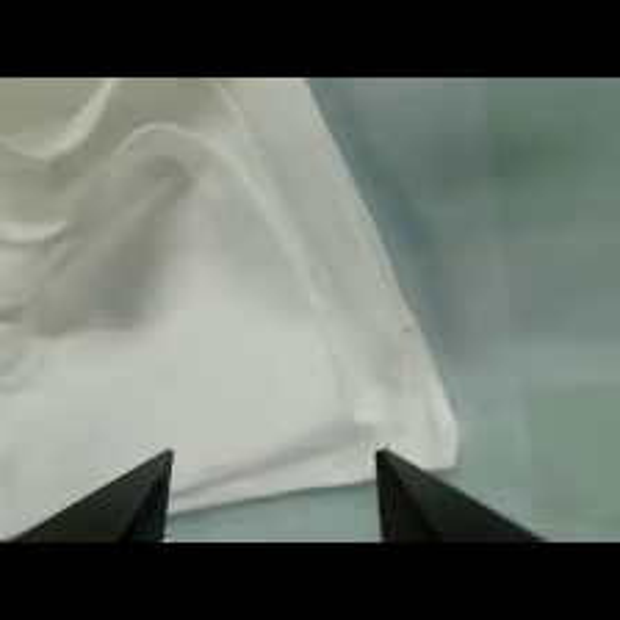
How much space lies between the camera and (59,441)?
0.895ft

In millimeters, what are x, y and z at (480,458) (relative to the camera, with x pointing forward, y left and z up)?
(176, -58, -31)

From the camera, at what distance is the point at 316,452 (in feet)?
0.665

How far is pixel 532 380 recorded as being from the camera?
0.163m

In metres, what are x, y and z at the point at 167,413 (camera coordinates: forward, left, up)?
(0.233, 0.037, -0.025)

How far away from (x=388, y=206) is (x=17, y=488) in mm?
223

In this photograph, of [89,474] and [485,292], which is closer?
[485,292]

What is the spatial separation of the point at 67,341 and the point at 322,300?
11.2 cm

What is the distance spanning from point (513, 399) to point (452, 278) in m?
0.036

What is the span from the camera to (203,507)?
0.238 m

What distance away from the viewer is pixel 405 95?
0.160m

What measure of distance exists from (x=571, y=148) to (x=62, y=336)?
18.7cm

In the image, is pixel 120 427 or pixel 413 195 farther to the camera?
pixel 120 427

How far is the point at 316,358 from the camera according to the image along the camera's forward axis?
0.194 meters

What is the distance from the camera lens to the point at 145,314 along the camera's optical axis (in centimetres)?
22.5

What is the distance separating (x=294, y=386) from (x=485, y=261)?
7.0cm

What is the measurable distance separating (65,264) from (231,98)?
0.298ft

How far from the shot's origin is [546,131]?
0.147m

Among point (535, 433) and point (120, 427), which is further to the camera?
point (120, 427)

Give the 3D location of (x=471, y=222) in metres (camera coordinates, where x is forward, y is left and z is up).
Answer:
(0.160, -0.051, 0.031)

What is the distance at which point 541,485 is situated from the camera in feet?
0.554
